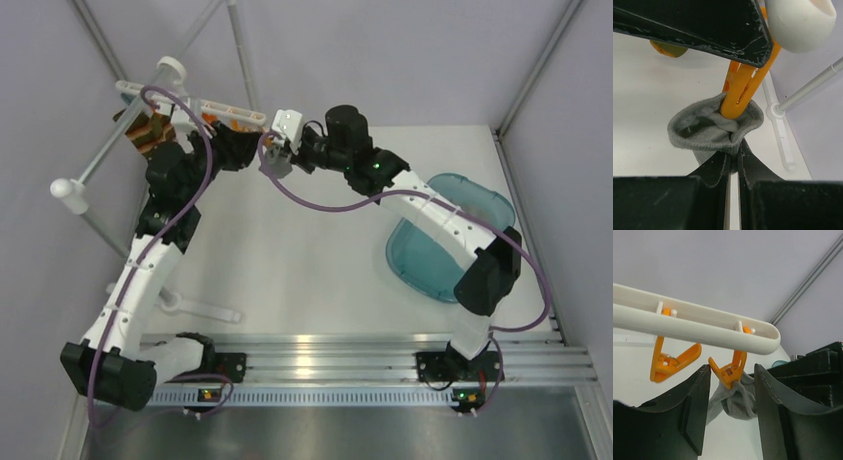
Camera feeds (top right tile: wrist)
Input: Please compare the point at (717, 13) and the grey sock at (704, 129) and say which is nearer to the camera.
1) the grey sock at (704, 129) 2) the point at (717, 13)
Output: 2) the point at (717, 13)
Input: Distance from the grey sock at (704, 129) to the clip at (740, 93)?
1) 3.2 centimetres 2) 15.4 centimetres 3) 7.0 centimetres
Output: 1) 3.2 centimetres
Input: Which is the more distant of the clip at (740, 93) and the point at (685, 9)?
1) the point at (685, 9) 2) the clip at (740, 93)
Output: 2) the clip at (740, 93)
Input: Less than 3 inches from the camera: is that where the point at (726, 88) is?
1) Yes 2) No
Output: 2) No
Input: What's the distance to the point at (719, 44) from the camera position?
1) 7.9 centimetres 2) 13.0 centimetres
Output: 1) 7.9 centimetres
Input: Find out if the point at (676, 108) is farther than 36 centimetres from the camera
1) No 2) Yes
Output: 2) Yes
